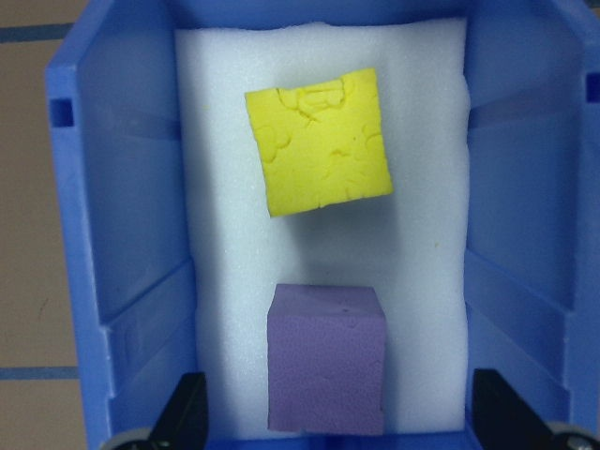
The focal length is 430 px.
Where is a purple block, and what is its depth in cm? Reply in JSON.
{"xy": [326, 356], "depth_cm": 21.3}
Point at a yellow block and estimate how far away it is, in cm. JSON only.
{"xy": [319, 141], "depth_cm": 21.0}
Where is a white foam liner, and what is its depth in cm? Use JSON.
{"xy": [225, 112], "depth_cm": 24.5}
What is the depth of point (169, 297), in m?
0.23
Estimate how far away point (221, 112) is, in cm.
24.5
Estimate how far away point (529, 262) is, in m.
0.19
